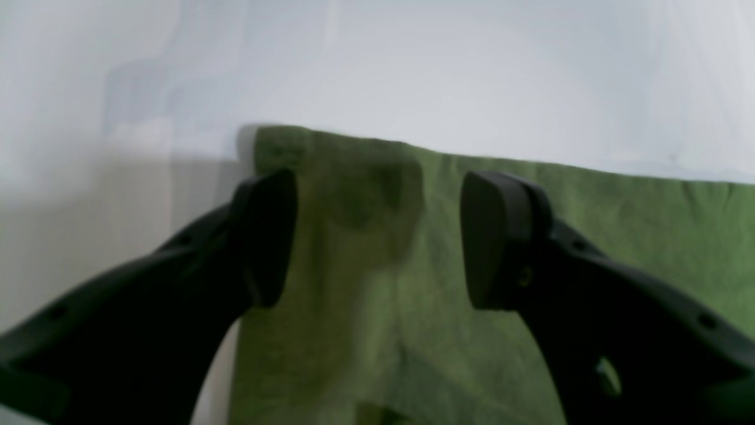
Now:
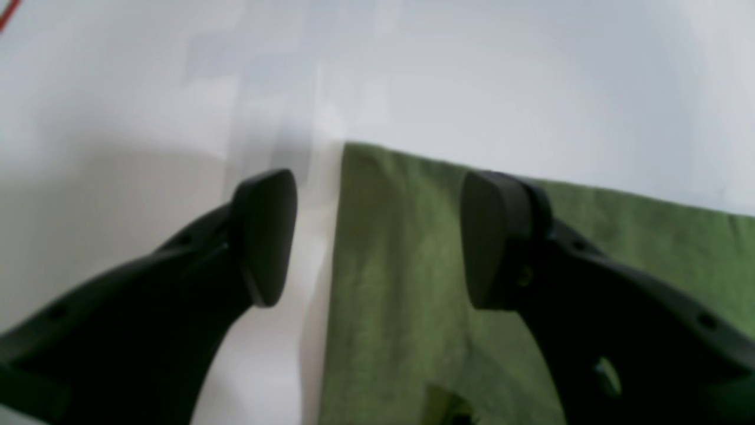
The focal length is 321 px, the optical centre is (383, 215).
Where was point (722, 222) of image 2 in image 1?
[675, 190]
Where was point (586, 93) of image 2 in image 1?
[526, 59]
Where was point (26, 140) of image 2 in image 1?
out of view
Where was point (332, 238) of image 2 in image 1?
hidden
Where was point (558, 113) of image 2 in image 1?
[495, 83]
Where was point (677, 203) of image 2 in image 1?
[625, 173]
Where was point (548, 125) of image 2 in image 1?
[485, 97]
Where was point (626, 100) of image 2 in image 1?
[568, 65]
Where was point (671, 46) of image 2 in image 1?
[615, 3]
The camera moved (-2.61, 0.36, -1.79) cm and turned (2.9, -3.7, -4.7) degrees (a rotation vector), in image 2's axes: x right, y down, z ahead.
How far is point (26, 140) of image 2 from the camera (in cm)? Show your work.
Same point in image 1: out of view, so can't triangulate
Estimated depth ~ 13.4 cm
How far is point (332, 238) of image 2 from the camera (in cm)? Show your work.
Same point in image 1: hidden, so can't triangulate
Estimated depth ~ 14.3 cm
